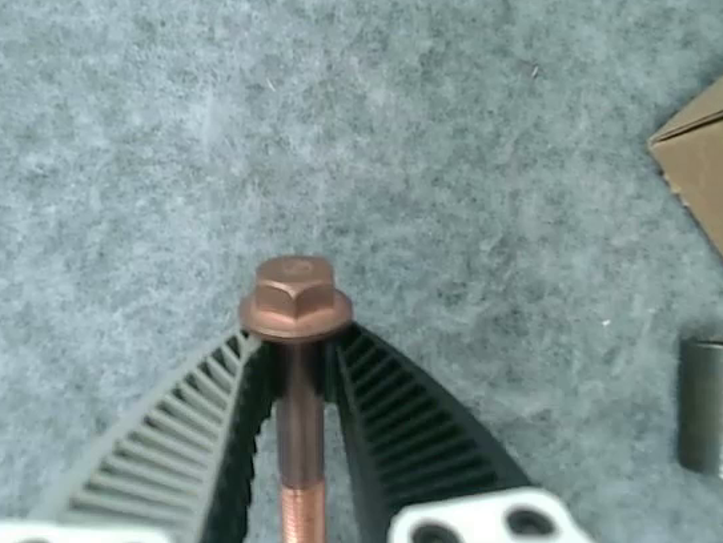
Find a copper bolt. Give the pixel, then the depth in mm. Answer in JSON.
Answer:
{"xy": [300, 382], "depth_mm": 118}

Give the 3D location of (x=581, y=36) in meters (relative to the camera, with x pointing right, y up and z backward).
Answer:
(0.065, 0.070, -0.181)

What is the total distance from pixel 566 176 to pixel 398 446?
0.11m

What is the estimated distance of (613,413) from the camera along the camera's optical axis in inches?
6.49

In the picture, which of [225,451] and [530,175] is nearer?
[225,451]

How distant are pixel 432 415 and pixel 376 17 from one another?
0.12 metres

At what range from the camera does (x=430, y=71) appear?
6.69 inches

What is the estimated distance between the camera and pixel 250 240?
14.8cm

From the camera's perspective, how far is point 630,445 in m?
0.17

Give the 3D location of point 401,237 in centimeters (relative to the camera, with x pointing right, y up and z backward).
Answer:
(1.0, 0.9, -15.7)

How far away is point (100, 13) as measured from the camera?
0.15 metres

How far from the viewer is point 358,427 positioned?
0.10m

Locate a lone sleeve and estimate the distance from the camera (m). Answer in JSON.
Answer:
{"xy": [719, 407], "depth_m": 0.162}

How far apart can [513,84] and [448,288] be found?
0.213 feet

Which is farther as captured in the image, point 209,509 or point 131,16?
point 131,16

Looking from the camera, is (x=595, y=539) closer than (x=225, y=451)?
No

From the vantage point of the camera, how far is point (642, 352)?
17.1 centimetres

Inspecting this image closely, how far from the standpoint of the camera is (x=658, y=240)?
6.99 inches

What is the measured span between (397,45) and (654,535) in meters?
0.15
